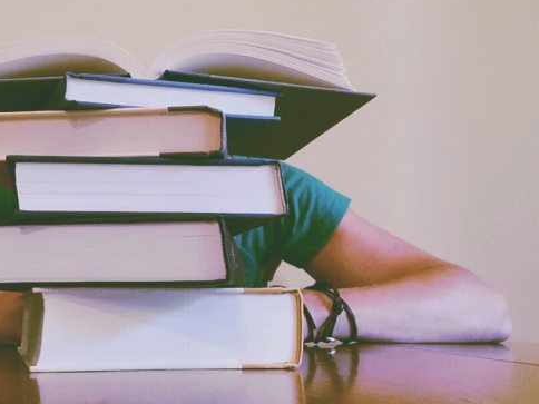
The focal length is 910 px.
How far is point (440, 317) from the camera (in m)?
0.80
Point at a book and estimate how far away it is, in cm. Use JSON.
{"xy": [64, 57], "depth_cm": 57.1}
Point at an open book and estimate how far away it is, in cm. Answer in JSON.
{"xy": [174, 57], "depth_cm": 57.3}
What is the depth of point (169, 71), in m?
0.57
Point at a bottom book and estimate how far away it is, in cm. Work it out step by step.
Position in the image: (159, 328)
Edges: (23, 331), (300, 326)
Size in the image = sqrt((300 - 23)**2 + (331 - 326)**2) = 277 px
Actual size ~ 16.7 cm
Depth = focal length * actual size / size in the image = 910 * 16.7 / 277 = 54.9 cm
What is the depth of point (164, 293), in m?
0.55
